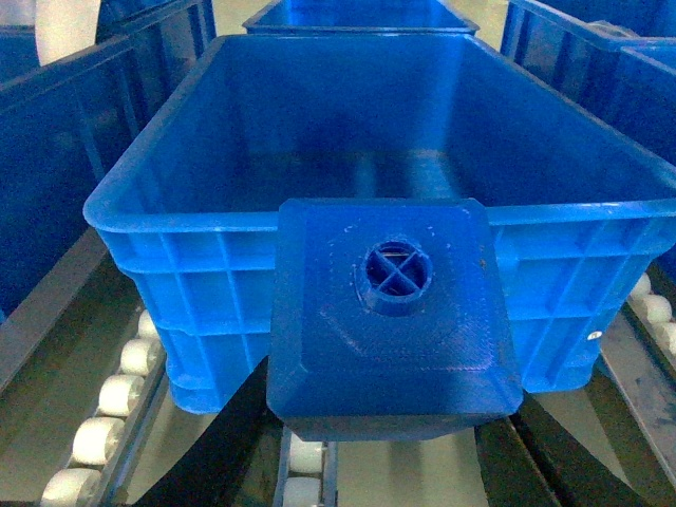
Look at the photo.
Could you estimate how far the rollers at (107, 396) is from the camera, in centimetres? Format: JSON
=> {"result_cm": 31.0}
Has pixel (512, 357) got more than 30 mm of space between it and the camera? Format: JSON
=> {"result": true}
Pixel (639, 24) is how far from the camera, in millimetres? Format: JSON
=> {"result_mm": 864}
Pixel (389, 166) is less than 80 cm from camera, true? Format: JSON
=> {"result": true}
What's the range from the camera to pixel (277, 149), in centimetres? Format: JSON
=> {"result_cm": 60.0}
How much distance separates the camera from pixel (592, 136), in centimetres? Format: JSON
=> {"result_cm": 29.5}
